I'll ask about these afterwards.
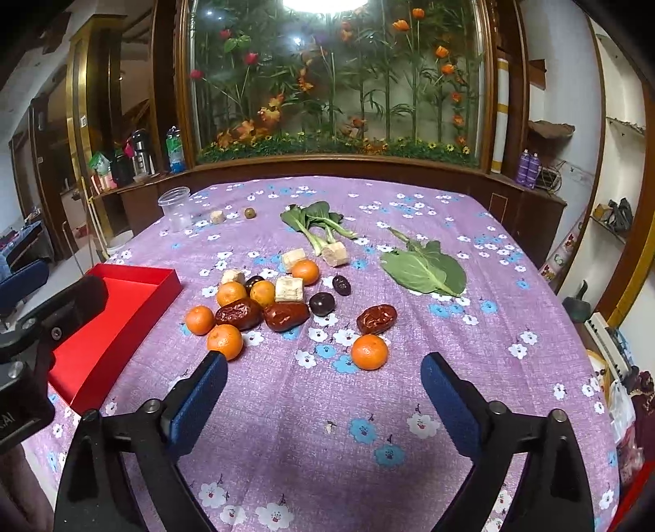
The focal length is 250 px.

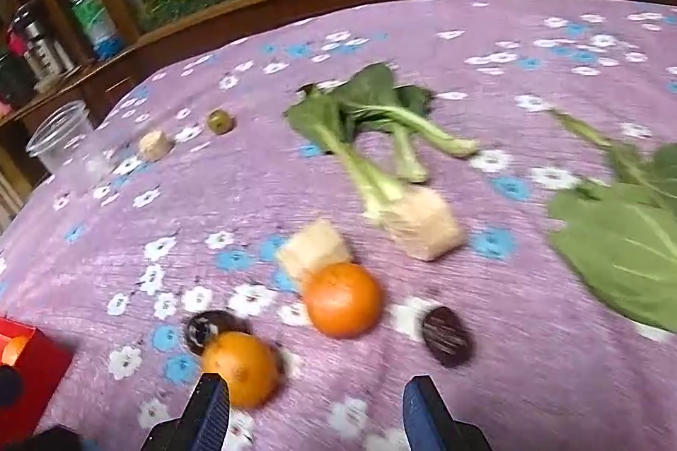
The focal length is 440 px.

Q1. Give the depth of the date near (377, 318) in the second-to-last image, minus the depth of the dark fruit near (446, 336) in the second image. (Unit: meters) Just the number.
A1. 0.079

